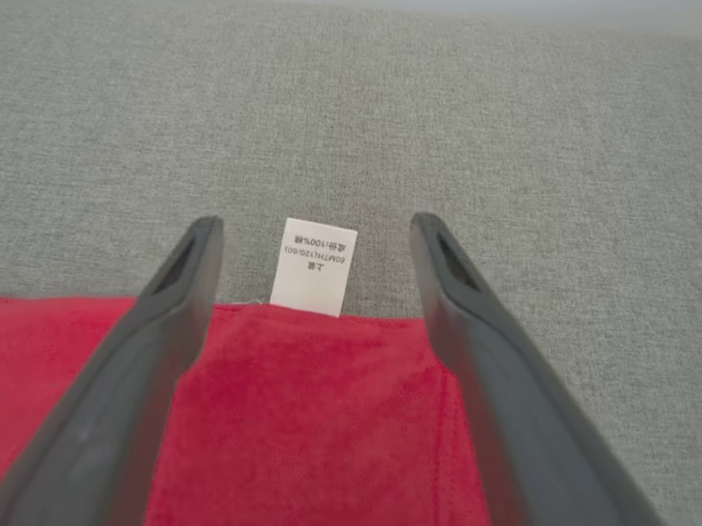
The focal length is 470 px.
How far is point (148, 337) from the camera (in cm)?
7.6
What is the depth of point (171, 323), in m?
0.080
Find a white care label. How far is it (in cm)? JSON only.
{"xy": [317, 244], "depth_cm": 16.4}
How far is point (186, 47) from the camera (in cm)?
24.8
